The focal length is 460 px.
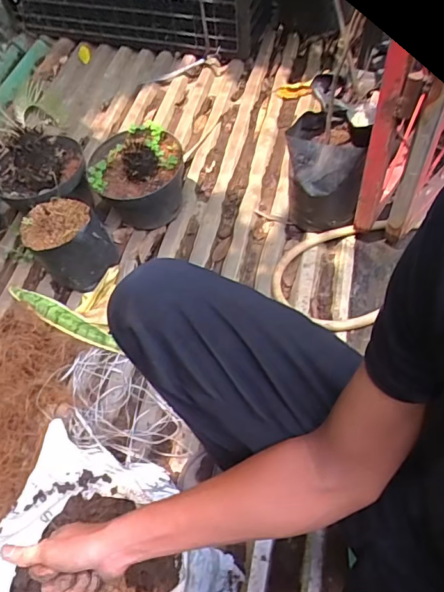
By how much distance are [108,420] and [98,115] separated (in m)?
0.94

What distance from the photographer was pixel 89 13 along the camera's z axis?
5.028 ft

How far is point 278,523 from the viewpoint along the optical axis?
1.529 feet

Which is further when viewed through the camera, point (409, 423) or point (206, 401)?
point (206, 401)

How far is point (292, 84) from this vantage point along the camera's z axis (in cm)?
129.5

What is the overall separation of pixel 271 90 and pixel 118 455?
105.3 centimetres

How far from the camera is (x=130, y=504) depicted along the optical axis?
73.4cm

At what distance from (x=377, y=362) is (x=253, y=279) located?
655 mm

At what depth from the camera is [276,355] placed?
45.4cm

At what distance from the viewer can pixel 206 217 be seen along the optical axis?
1.10 metres

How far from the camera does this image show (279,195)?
1.10m

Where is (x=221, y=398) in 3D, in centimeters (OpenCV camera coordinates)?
(0.0, 10.5, 47.2)

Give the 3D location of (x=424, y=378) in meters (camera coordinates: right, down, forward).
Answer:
(0.153, 0.062, 0.347)

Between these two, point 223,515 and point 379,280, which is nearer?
point 223,515

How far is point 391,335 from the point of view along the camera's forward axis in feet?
1.13

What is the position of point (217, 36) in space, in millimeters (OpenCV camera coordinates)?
(-13, -785, 1390)

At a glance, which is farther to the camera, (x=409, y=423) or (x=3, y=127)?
(x=3, y=127)

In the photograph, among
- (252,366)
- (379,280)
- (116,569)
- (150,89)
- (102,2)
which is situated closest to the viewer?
(252,366)

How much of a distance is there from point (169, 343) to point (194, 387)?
5.6cm

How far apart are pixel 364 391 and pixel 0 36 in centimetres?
178.0

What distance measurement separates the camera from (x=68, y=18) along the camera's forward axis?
1600mm

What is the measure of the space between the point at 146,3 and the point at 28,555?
4.917 ft

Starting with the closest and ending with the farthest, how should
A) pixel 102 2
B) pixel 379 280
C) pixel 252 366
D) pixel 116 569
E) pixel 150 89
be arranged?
pixel 252 366 → pixel 116 569 → pixel 379 280 → pixel 150 89 → pixel 102 2
